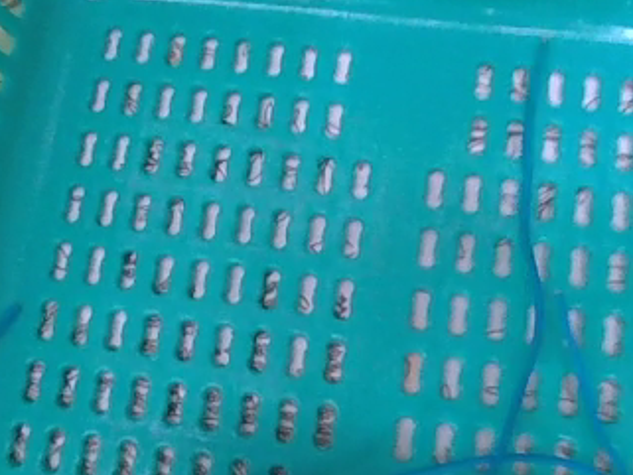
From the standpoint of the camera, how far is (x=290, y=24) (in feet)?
0.665

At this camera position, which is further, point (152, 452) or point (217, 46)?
point (217, 46)

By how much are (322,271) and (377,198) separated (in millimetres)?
22

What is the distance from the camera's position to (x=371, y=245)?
186 mm

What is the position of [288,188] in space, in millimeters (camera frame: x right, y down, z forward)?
(-7, -12, 194)

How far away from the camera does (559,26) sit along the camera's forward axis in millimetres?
195

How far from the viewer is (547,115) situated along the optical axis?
19.1 centimetres

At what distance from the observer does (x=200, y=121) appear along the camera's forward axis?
0.199 m

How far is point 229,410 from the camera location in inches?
7.06

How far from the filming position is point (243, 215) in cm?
19.2

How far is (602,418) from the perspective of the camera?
0.568 feet

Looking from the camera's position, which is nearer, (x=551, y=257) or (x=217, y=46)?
(x=551, y=257)

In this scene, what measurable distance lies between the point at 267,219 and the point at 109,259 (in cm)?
4.0

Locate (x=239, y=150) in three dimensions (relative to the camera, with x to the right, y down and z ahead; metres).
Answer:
(-0.019, -0.022, 0.195)

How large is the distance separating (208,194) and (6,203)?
0.164 ft

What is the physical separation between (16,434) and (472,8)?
0.154 metres

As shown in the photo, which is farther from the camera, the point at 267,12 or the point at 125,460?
the point at 267,12
